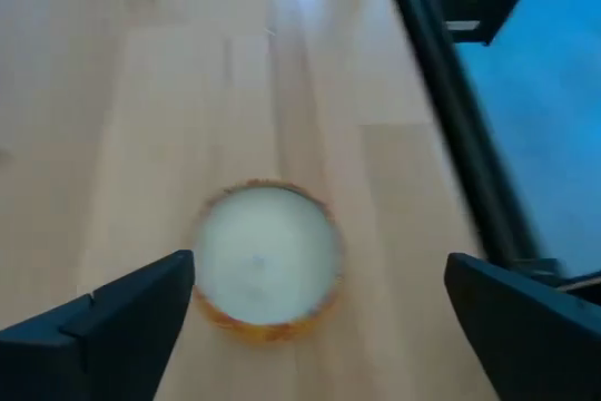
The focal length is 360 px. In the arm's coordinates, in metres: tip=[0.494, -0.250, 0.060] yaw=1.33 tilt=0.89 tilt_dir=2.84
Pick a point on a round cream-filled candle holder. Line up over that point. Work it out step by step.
Round cream-filled candle holder: at (265, 312)
Going straight down, the gripper lands at: (308, 290)
Error right in the picture ≈ -0.016 m
Error up in the picture ≈ -0.008 m
Picture right, in the arm's axes = (cos(yaw), sin(yaw)) = (cos(1.33), sin(1.33)) = (0.238, 0.971)
Picture up, in the arm's axes = (-sin(yaw), cos(yaw)) = (-0.971, 0.238)
Move = error right × picture right + error up × picture up = -0.016 × (0.238, 0.971) + (-0.008) × (-0.971, 0.238) = (0.004, -0.017) m
New position = tip + move = (0.494, -0.250) + (0.004, -0.017) = (0.498, -0.267) m
Length of the move = √(0.004² + (-0.017)²) = 0.017 m
Lined up already (within 0.02 m)? 0.017 < 0.02, so yes
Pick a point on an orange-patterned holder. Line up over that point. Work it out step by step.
Orange-patterned holder: at (255, 333)
Going straight down, the gripper lands at: (308, 290)
Error right in the picture ≈ -0.018 m
Error up in the picture ≈ -0.014 m
Picture right, in the arm's axes = (cos(yaw), sin(yaw)) = (cos(1.33), sin(1.33)) = (0.238, 0.971)
Picture up, in the arm's axes = (-sin(yaw), cos(yaw)) = (-0.971, 0.238)
Move = error right × picture right + error up × picture up = -0.018 × (0.238, 0.971) + (-0.014) × (-0.971, 0.238) = (0.009, -0.021) m
New position = tip + move = (0.494, -0.250) + (0.009, -0.021) = (0.503, -0.271) m
Length of the move = √(0.009² + (-0.021)²) = 0.023 m
Lined up already (within 0.02 m)? 0.023 ≥ 0.02, so no
